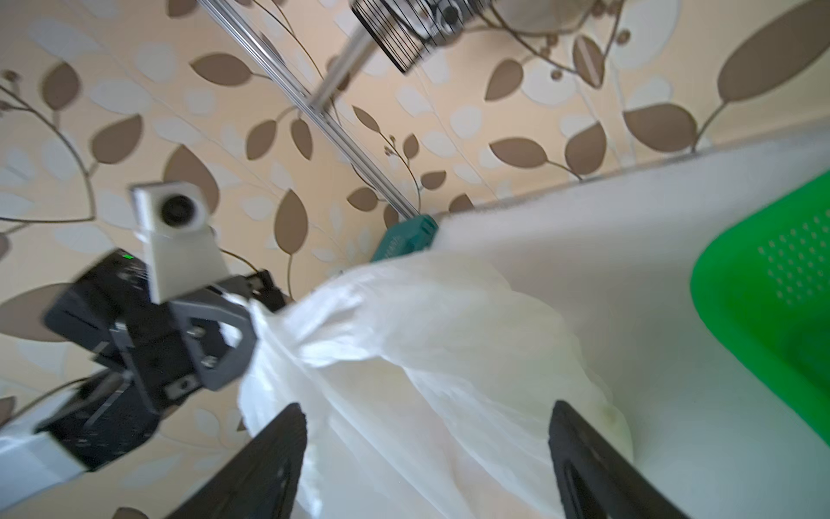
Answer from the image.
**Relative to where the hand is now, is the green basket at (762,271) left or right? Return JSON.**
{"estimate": "right"}

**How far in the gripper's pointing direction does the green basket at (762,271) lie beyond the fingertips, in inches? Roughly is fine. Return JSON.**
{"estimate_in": 6}

